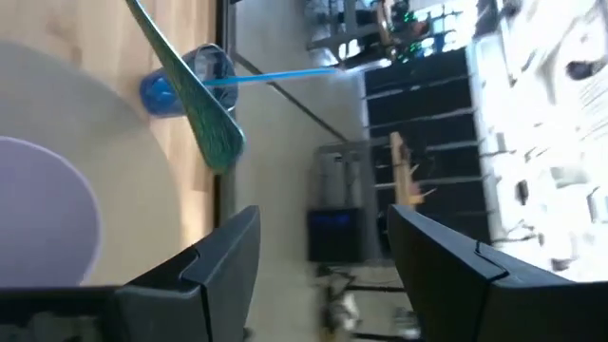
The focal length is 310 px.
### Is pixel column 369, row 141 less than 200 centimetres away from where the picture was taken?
No.

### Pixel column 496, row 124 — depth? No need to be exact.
The camera is 391 centimetres from pixel column 496, row 124.

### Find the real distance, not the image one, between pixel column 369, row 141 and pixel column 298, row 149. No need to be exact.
About 77 centimetres.

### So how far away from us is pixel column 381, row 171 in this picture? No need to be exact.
It's 310 centimetres away.

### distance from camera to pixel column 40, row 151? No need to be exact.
Its depth is about 25 centimetres.

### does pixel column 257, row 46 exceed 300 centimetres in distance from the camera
No.

